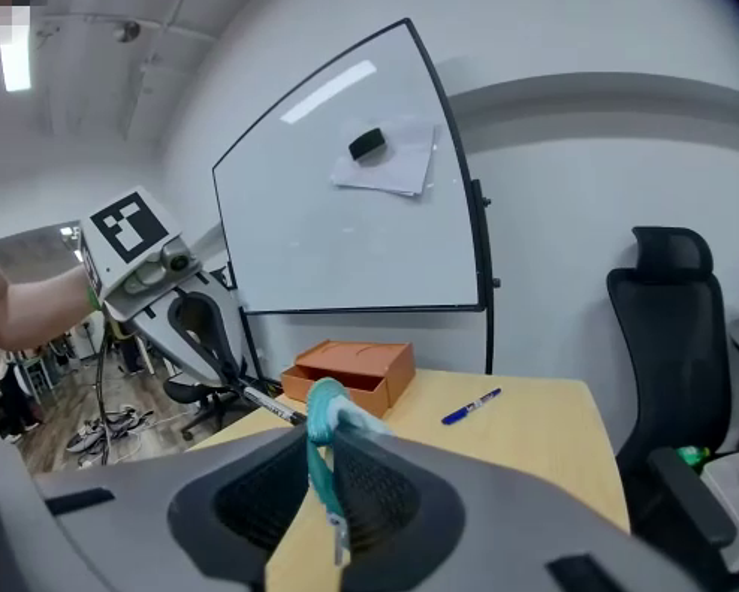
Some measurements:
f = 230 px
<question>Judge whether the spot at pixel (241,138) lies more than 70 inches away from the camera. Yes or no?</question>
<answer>No.</answer>
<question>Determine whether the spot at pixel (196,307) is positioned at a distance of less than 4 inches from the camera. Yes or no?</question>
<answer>No.</answer>
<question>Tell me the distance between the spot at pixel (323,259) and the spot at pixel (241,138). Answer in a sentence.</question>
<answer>It comes to 29.6 inches.</answer>
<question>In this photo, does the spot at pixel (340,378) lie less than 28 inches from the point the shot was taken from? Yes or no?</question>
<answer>Yes.</answer>
